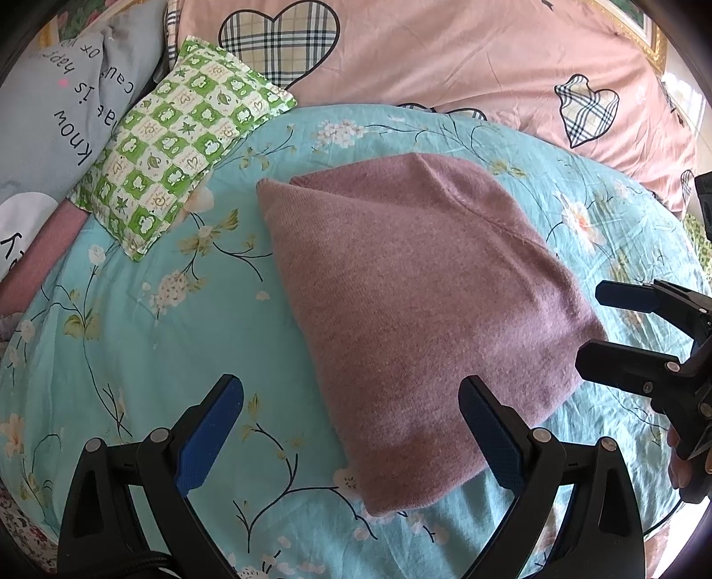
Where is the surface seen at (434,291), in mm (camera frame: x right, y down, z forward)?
(54, -7, 175)

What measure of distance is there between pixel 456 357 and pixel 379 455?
0.07 m

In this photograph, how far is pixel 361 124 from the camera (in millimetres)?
347

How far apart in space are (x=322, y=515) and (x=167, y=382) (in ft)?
0.53

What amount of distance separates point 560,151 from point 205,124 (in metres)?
0.62

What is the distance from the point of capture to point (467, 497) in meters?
0.15

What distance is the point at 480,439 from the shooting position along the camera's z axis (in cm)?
8.8

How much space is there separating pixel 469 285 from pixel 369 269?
0.231ft

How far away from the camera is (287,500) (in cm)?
14.9

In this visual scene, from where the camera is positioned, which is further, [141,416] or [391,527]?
[141,416]

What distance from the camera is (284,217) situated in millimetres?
222

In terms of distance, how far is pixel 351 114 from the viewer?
359 millimetres

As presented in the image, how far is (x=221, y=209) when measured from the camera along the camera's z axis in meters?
0.30

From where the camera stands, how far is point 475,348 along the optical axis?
0.16 metres

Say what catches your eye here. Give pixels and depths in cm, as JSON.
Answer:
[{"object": "folded mauve knitted garment", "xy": [423, 312], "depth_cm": 16.4}, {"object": "turquoise floral bedsheet", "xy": [147, 321], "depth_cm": 22.2}]

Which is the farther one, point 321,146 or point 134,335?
point 321,146

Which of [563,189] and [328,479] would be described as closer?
[328,479]

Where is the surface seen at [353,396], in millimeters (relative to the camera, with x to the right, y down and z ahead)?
(1, 55, 153)
